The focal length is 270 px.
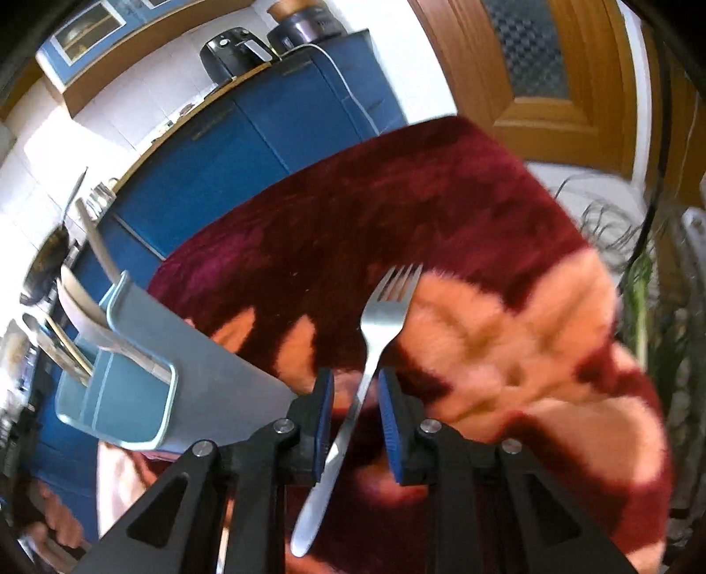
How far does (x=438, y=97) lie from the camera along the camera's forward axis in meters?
0.951

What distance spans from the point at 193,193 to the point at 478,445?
79.7cm

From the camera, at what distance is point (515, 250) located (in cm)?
12.2

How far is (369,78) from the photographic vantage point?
892 millimetres

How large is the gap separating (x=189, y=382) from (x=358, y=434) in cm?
7.9

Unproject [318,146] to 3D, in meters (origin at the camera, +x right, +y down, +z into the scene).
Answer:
(-0.127, -0.578, 0.853)

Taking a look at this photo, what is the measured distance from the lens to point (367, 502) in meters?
0.092

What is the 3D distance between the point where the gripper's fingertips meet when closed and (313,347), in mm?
37

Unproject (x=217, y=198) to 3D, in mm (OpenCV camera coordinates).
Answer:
(-390, -311, 661)

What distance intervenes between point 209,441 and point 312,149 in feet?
3.225

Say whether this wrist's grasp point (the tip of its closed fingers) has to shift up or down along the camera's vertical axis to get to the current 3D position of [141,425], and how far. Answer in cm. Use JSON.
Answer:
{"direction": "down", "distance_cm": 2.8}

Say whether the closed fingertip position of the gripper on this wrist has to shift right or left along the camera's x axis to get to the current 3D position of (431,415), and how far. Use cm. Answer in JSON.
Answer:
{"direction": "right", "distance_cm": 3.5}

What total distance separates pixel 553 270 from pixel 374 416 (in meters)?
0.114

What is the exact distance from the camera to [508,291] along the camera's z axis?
114 millimetres

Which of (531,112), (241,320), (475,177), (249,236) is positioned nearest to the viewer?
(475,177)

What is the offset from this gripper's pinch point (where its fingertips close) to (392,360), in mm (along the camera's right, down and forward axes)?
(18, -10, 1)

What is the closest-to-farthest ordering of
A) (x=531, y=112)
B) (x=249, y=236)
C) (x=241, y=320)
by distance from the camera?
(x=241, y=320), (x=249, y=236), (x=531, y=112)

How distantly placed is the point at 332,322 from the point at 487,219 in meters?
0.111

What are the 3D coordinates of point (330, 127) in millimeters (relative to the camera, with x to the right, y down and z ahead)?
(-88, -675, 857)

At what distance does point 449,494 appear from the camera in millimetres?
50

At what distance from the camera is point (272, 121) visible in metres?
0.691

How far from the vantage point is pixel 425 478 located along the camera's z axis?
6.6 cm

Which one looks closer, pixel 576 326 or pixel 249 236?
pixel 576 326

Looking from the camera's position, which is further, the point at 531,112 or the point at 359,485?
the point at 531,112

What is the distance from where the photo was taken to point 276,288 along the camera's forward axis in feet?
0.659

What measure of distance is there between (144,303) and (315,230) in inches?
6.15

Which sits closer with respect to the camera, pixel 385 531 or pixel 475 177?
pixel 385 531
